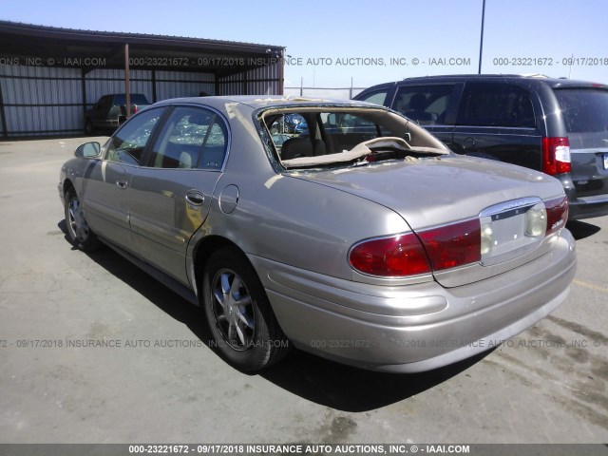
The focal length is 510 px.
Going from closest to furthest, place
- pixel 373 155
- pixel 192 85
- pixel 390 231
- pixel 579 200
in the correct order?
pixel 390 231
pixel 373 155
pixel 579 200
pixel 192 85

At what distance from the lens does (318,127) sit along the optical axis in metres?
3.99

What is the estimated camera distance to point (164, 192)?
3418 millimetres

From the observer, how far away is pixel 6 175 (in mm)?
10883

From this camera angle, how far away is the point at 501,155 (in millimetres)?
5328

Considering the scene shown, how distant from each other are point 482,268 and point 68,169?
4396 mm

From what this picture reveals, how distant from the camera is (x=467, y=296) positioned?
2373 millimetres

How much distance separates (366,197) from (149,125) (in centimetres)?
231

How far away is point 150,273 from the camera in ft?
12.6

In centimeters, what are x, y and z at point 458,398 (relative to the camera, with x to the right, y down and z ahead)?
(84, 92, 277)

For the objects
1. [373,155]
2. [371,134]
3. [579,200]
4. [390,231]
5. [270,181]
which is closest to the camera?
[390,231]

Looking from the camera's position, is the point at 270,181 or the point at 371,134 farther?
the point at 371,134

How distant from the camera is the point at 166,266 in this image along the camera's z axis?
3.55m

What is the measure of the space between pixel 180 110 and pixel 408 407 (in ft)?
8.19

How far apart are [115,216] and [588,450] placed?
3544mm

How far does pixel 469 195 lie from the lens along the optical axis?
251 cm

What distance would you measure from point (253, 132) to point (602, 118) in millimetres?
4212

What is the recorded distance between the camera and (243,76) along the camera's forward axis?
2328 centimetres

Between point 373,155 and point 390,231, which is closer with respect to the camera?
point 390,231

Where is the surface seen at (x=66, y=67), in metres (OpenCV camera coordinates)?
(-10.24, -6.91, 22.09)

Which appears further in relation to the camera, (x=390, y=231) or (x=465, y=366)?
(x=465, y=366)

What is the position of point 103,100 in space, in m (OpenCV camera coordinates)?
(-8.44, -5.37, 21.48)

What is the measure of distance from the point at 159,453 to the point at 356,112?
2.58m
